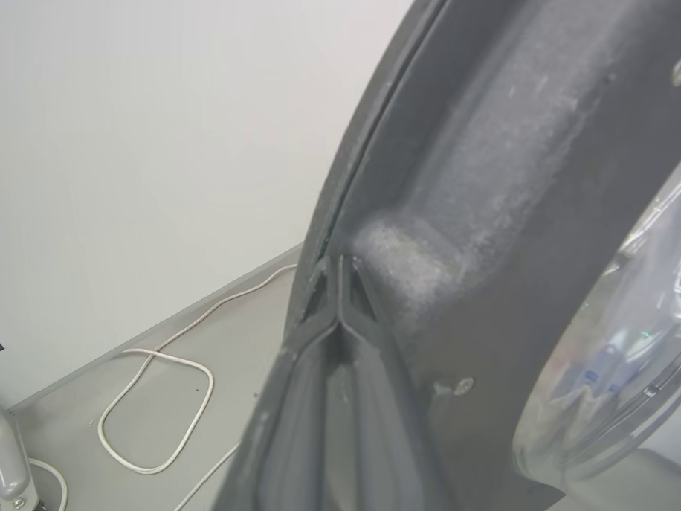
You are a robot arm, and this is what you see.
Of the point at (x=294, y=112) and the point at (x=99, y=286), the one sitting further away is the point at (x=294, y=112).
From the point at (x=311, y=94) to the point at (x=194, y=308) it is 23 inches.
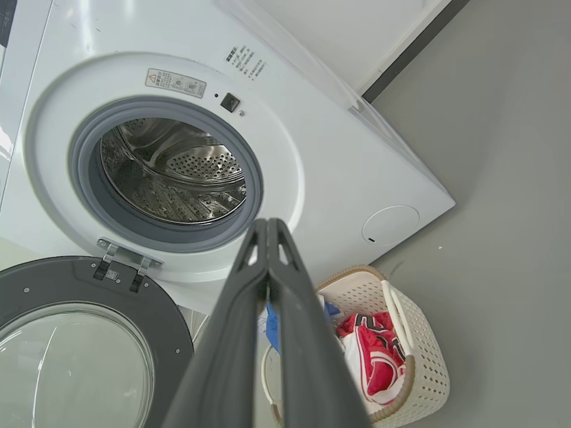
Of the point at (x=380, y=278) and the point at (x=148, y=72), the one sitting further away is the point at (x=380, y=278).
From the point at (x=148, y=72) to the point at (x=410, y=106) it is 29 inches.
